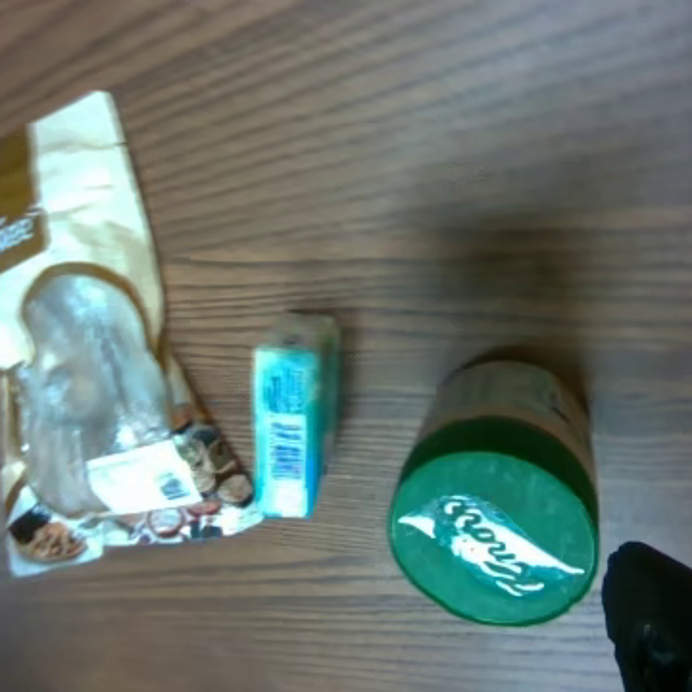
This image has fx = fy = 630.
closer one (the small teal box at pixel <298, 348>, the green-lidded jar at pixel <494, 510>): green-lidded jar
approx. length of the green-lidded jar at pixel <494, 510> (cm): 9.5
the green-lidded jar at pixel <494, 510> width (real) (cm): 5.9
direct distance the small teal box at pixel <298, 348>–the green-lidded jar at pixel <494, 510> (cm): 9.4
